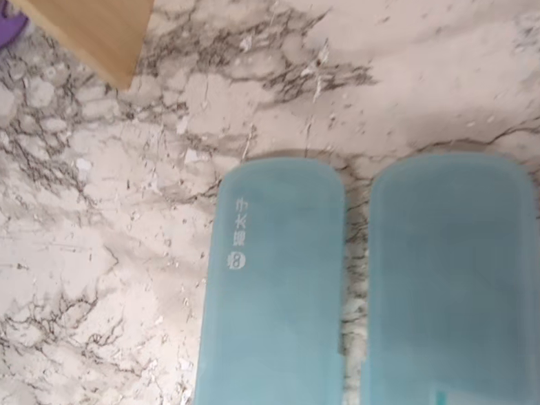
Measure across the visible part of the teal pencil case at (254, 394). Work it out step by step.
Actual size ≈ 7.6 cm
Edge pixels: (195, 390), (340, 400)
Size in pixels = √((340 - 195)² + (400 - 390)²) = 145 px
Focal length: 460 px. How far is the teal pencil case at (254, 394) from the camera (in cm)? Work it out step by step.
Depth = focal length × actual size / size in pixels = 460 × 7.6 / 145 = 24.1 cm
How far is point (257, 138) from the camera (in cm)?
29.2
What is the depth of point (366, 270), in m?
0.25
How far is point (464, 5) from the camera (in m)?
0.26
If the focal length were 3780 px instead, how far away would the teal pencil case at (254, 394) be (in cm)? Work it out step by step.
Depth = focal length × actual size / size in pixels = 3780 × 7.6 / 145 = 198.1 cm
